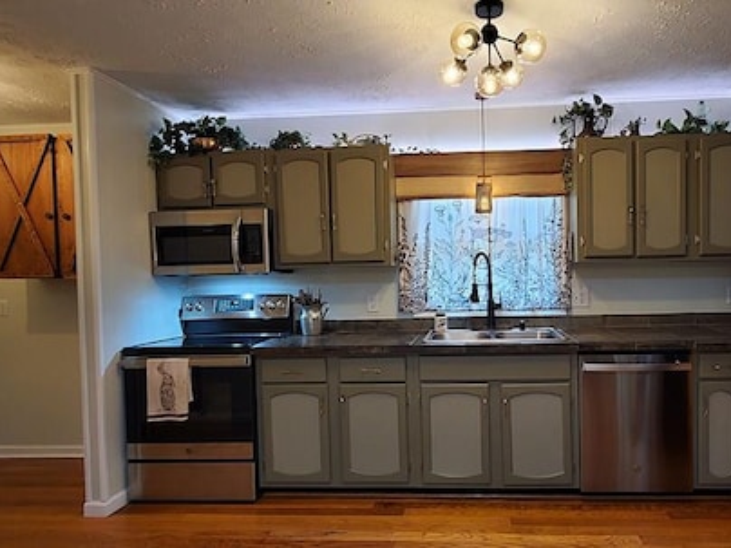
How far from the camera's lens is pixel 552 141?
3.40 m

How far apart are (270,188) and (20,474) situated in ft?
8.13

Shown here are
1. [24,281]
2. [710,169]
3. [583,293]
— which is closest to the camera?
[710,169]

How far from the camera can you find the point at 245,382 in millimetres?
3109

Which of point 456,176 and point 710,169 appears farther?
point 456,176

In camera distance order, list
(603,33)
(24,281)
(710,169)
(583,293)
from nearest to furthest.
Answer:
1. (603,33)
2. (710,169)
3. (583,293)
4. (24,281)

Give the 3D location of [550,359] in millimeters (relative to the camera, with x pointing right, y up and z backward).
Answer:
(987, -452, -2775)

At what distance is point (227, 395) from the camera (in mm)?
3143

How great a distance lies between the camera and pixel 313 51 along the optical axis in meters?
2.69

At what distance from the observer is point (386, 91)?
10.6ft

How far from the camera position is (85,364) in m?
3.10

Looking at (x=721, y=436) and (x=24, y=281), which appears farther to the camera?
(x=24, y=281)

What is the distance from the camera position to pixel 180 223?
11.3 feet

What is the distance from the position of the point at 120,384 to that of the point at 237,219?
3.63 ft

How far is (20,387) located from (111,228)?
1846 mm

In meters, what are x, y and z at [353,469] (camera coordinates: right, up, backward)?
(-0.05, -1.08, -3.04)

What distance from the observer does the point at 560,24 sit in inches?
89.8

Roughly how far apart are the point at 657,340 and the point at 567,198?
107 centimetres

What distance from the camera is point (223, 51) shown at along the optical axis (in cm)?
274

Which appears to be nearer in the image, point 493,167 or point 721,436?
point 721,436

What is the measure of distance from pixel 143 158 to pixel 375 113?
1432 millimetres

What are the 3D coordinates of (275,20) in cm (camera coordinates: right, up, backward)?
(-36, 107, -238)

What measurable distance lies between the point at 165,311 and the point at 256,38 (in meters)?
1.85
